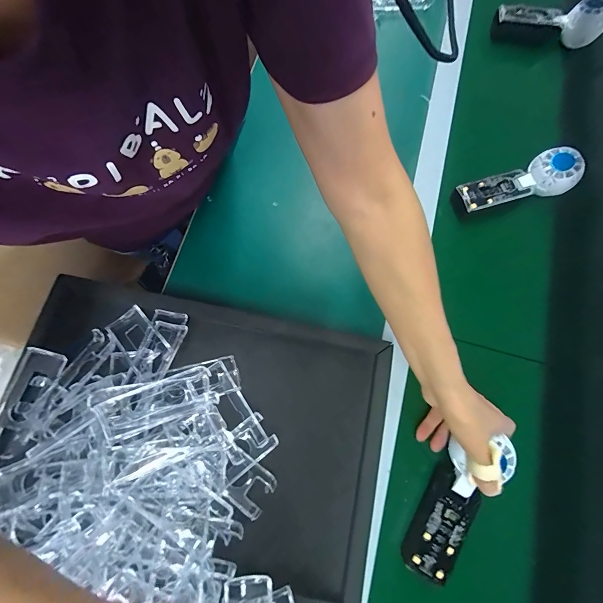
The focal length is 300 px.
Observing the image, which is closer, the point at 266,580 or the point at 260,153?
the point at 266,580

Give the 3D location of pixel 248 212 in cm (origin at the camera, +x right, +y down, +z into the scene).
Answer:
(-7.9, -13.2, 44.5)

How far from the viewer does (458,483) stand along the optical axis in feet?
1.09

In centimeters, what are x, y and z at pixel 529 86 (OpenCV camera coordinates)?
(45.9, -43.4, 60.8)

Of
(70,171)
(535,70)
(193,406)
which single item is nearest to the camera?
(70,171)

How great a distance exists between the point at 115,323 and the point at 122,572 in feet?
0.81

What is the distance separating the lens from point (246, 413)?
34.3 centimetres

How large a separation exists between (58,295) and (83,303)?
31mm

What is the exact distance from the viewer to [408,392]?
37.2 cm

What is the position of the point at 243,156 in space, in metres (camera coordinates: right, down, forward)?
(-0.082, -0.206, 0.427)

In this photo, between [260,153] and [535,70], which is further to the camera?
[535,70]

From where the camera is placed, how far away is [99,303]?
0.38 metres

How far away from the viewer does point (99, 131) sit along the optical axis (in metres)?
0.16

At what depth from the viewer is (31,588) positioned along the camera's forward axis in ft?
0.57

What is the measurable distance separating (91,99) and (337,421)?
0.35m

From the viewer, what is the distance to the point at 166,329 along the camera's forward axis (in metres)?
0.36

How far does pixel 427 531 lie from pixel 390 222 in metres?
0.32

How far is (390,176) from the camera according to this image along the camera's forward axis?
0.759 feet

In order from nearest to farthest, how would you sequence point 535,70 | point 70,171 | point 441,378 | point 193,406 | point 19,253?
1. point 70,171
2. point 441,378
3. point 193,406
4. point 19,253
5. point 535,70

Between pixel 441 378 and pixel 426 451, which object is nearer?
pixel 441 378

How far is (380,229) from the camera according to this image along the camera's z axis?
0.25 metres

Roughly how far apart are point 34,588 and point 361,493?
27.0 cm

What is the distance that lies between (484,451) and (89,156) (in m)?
0.39
